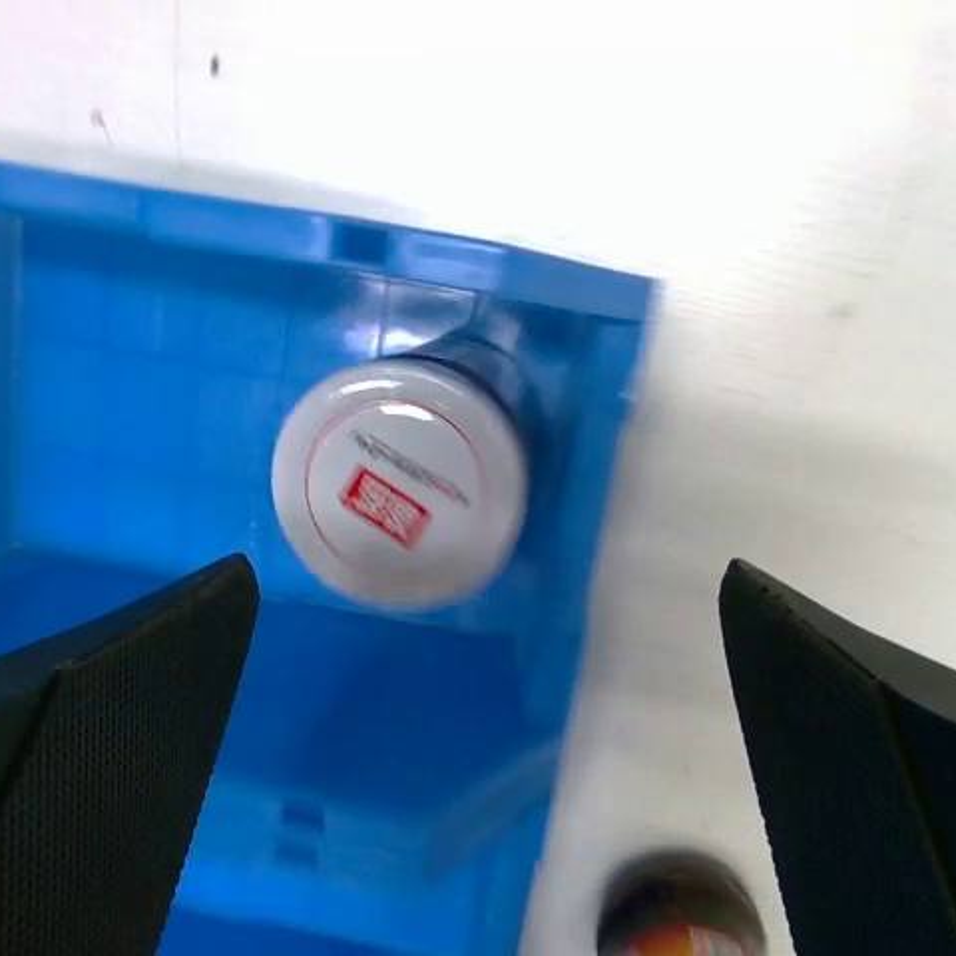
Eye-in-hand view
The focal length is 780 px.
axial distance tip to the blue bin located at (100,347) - 14.4 cm.
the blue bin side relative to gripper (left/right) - Left.
